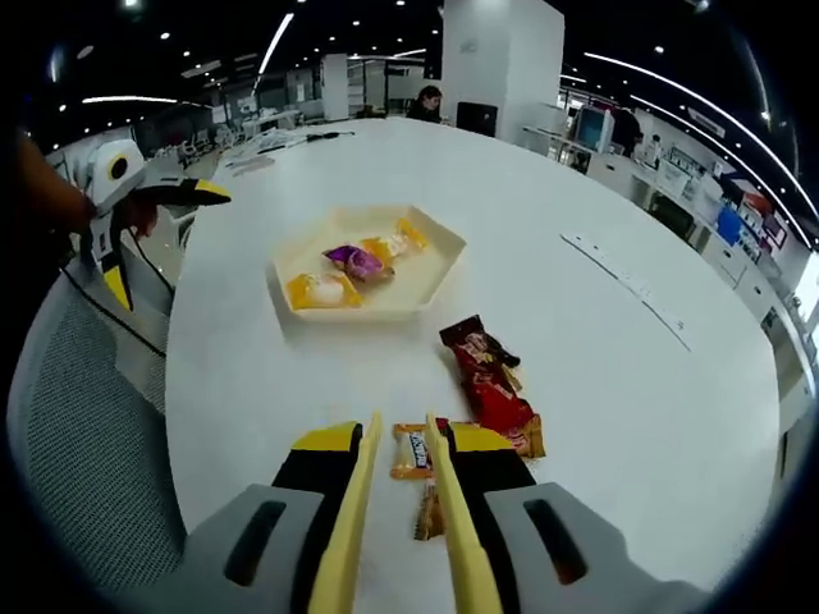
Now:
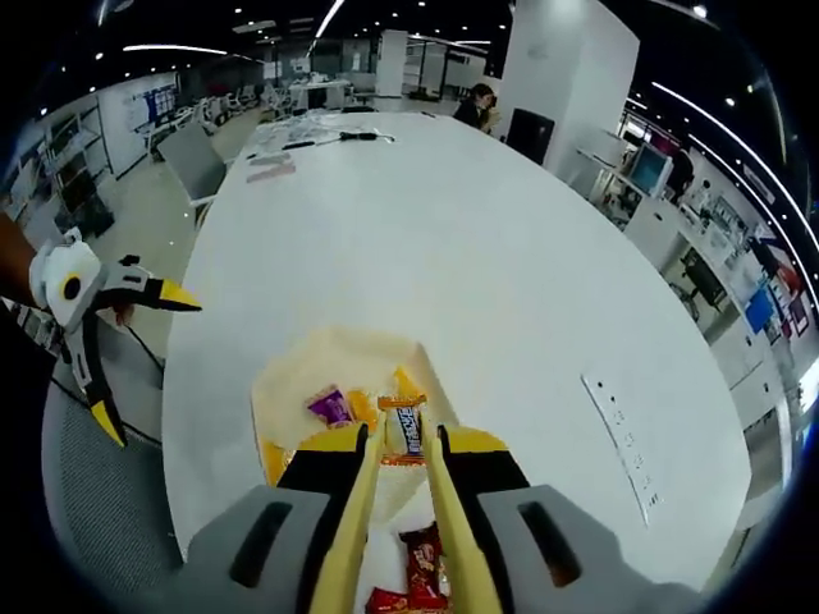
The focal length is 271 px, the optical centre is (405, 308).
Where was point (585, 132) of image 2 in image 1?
[527, 110]
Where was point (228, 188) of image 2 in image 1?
[216, 184]
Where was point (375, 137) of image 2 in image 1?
[338, 135]
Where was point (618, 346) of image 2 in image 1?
[586, 222]
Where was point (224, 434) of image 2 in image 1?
[238, 311]
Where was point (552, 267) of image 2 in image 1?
[510, 183]
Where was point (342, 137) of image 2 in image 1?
[308, 138]
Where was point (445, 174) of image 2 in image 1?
[405, 146]
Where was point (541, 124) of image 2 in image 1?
[485, 112]
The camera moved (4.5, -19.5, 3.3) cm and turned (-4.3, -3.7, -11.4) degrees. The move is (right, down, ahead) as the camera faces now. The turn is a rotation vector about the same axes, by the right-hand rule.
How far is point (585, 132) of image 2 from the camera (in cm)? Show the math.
Match in image 1: (527, 110)
Lens distortion: too large to triangulate
Depth ≈ 183.4 cm
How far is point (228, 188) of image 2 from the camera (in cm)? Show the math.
Match in image 1: (216, 184)
Lens distortion: too large to triangulate
Depth ≈ 57.9 cm
